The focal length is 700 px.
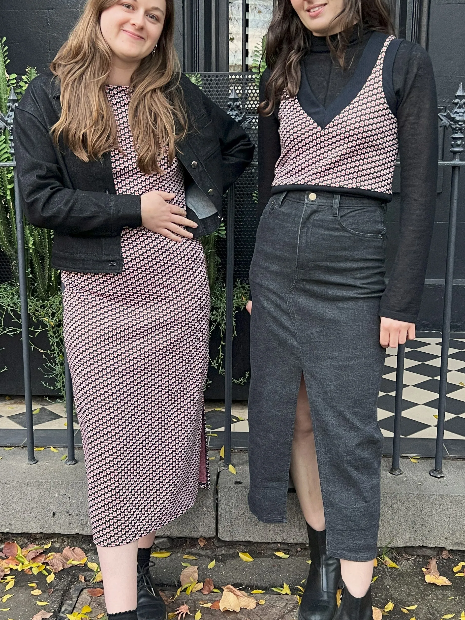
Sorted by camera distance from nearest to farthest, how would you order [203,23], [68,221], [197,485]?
[68,221] → [197,485] → [203,23]

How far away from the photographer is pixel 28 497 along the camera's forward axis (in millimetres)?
2738

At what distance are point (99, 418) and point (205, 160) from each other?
0.83 meters

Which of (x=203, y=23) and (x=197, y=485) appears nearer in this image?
(x=197, y=485)

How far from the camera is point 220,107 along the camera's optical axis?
10.3ft

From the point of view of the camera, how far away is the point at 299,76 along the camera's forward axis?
196cm

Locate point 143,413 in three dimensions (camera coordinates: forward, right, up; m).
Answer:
(2.07, -0.26, -0.30)

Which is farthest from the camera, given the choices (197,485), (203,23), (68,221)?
(203,23)

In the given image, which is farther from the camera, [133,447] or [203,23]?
[203,23]

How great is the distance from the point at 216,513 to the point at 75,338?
1.05 m

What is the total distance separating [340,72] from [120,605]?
1.63m

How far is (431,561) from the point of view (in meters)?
2.62

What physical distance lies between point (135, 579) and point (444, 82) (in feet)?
14.0

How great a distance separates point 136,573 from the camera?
6.90 feet

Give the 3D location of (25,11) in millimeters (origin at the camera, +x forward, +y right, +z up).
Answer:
(5106, -1516, 2180)

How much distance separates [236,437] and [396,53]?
72.8 inches

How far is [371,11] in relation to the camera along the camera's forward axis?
6.21 feet

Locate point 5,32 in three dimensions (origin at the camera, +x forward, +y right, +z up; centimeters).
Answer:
(514, -167, 205)

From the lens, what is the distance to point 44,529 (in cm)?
276

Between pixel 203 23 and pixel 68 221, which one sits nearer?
pixel 68 221

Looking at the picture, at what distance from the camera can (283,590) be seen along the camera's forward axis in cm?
247

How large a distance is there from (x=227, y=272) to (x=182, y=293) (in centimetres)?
83

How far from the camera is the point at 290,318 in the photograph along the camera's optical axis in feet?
6.57
